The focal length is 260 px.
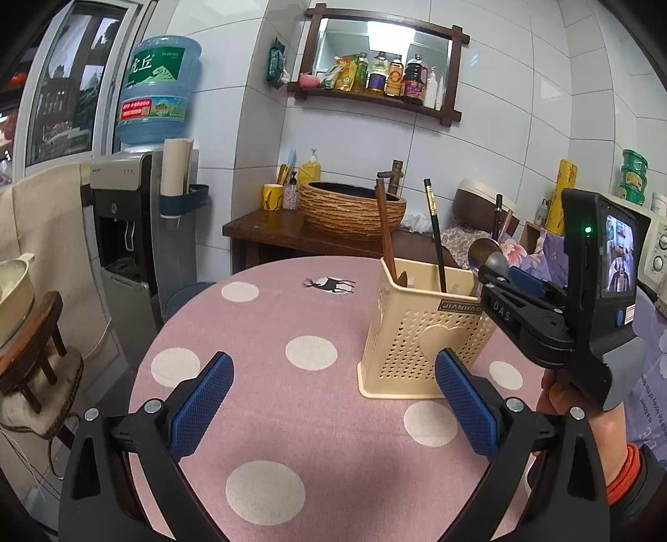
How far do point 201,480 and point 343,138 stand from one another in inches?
47.34

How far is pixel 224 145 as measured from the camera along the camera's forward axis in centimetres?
72.1

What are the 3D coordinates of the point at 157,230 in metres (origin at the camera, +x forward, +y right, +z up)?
(0.644, -0.549, 0.153)

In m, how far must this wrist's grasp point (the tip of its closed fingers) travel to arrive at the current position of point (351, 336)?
0.262

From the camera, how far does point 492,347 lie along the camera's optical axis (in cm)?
40.0

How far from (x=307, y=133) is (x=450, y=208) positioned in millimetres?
749

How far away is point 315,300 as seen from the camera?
0.463 m

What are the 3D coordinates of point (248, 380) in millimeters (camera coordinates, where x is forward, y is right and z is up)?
(278, -103, -121)

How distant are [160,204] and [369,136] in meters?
0.884

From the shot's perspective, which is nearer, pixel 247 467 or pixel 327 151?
pixel 247 467

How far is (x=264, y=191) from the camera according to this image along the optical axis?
0.998 m

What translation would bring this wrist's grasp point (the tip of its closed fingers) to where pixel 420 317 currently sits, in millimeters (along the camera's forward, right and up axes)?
(96, 80, 0)

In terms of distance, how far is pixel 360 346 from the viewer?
0.370 meters

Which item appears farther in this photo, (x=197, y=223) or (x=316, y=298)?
(x=197, y=223)

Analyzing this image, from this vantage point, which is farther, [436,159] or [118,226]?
[436,159]

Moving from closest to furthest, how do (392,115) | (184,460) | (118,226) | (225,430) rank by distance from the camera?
(184,460) → (225,430) → (118,226) → (392,115)

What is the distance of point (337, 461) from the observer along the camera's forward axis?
0.668 ft

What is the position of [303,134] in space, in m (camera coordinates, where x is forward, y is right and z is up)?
(1.034, -0.141, 0.667)

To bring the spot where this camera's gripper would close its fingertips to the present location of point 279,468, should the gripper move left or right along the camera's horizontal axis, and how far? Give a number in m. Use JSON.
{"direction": "left", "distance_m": 0.052}

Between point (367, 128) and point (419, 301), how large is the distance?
1.038m

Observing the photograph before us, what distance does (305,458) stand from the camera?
7.97 inches

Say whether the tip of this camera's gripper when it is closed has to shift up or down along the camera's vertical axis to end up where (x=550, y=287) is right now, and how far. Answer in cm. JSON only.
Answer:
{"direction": "up", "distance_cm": 2.8}

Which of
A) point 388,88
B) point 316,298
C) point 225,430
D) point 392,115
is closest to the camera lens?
point 225,430

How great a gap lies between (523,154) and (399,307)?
1273mm

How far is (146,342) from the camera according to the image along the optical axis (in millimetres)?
779

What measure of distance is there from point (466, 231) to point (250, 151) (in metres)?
0.892

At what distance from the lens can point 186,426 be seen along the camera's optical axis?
63 millimetres
